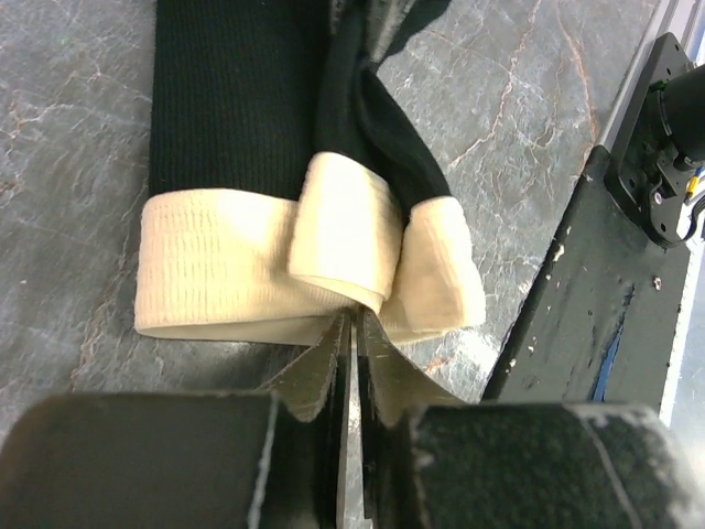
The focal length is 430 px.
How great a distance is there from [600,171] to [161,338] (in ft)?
0.874

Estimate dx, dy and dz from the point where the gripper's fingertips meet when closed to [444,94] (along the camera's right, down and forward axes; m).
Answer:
(0.043, -0.101, 0.058)

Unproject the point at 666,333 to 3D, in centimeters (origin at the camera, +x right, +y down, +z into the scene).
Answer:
(19.2, 4.2, 26.7)

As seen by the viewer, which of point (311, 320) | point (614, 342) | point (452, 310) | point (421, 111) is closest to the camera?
point (452, 310)

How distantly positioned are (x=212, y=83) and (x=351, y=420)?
0.098 metres

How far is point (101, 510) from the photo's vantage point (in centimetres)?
2.9

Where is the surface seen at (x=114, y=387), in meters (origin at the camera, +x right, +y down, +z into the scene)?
(-0.066, 0.033, 0.116)

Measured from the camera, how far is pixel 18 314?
0.353 ft

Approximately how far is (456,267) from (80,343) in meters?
0.101

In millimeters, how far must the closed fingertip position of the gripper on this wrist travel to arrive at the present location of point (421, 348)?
38

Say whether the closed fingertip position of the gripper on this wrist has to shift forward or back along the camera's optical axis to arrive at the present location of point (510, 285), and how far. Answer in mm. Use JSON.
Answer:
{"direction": "forward", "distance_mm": 57}

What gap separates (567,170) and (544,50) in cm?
7.9

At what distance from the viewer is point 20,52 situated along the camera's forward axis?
119 millimetres

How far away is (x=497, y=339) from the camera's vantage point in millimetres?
195

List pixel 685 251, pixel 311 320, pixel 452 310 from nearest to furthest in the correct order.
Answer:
1. pixel 452 310
2. pixel 311 320
3. pixel 685 251

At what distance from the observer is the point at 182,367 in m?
0.125

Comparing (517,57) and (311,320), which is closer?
(311,320)

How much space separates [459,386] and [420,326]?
2.75 inches

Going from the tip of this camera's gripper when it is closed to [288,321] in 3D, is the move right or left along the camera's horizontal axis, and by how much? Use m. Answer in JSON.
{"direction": "left", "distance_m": 0.020}

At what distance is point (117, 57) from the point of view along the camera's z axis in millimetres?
132

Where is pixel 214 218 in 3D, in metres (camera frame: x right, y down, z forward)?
(-0.037, -0.012, 0.110)

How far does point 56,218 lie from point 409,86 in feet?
0.488

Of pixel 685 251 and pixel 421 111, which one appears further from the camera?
pixel 685 251

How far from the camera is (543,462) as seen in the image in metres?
0.031

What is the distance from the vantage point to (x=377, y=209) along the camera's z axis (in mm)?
125

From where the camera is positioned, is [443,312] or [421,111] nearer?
[443,312]

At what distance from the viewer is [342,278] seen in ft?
0.376
